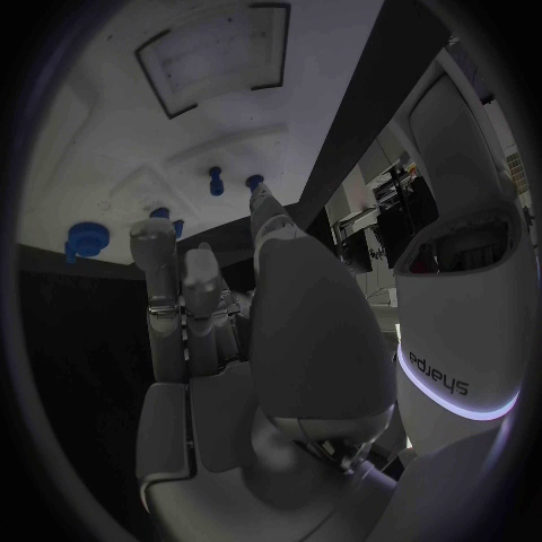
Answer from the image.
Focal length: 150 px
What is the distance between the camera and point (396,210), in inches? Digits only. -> 32.8
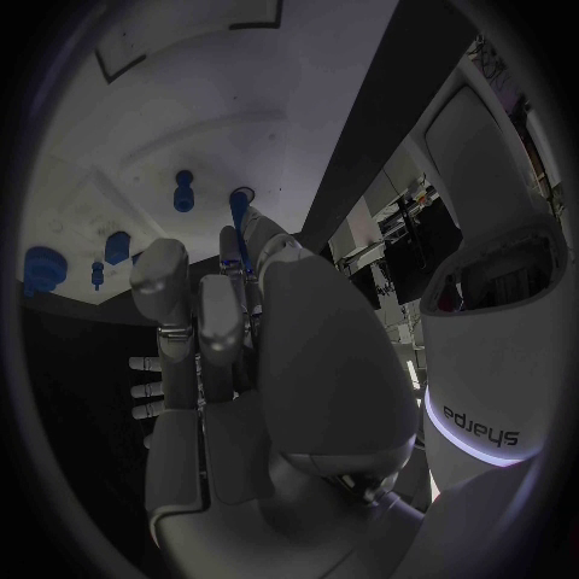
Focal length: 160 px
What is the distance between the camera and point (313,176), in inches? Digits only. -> 5.8
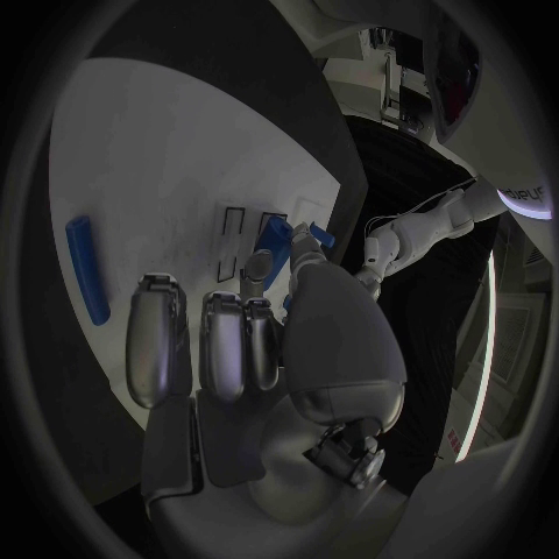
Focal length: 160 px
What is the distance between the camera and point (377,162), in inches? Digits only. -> 39.4
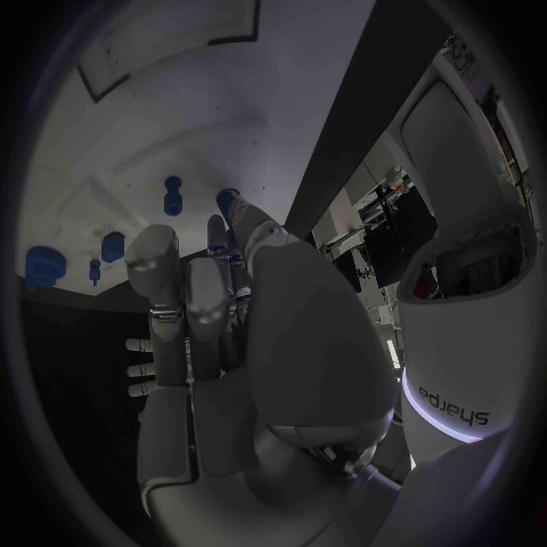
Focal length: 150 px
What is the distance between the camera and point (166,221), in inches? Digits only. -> 5.0
